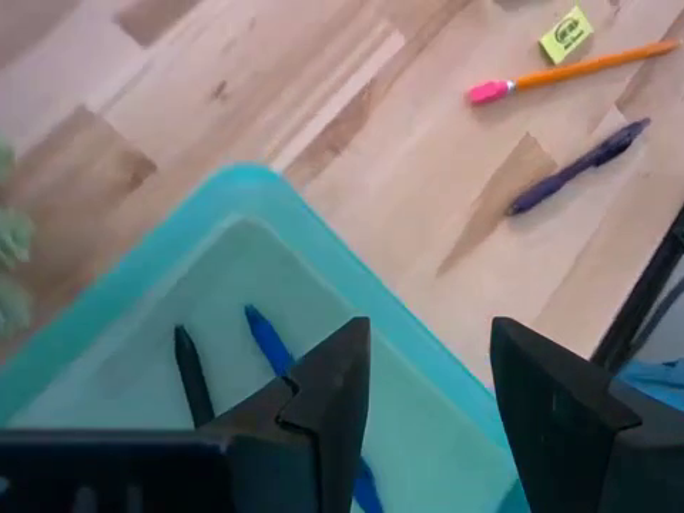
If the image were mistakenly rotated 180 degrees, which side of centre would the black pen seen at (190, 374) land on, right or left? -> right
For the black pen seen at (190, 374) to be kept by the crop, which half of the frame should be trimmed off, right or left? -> right
